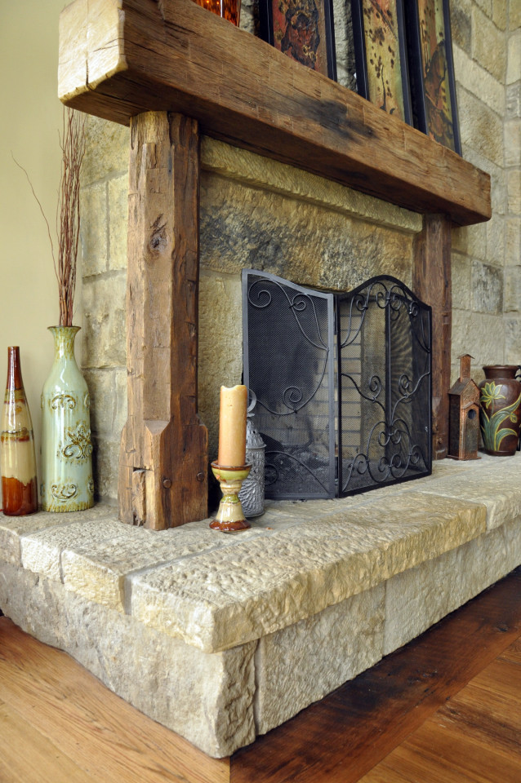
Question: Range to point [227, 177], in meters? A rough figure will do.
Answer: Depth: 1.72 meters.

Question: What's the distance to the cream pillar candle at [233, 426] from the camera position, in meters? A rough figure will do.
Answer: 1.49 meters, roughly.

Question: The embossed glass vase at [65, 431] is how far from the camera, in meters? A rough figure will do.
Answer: Roughly 1.66 meters.

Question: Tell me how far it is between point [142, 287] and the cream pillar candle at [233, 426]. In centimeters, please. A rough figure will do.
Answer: My estimate is 33 centimeters.

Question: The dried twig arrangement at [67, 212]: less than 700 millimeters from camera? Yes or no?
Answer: no

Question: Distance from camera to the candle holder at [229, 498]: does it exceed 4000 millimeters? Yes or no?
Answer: no

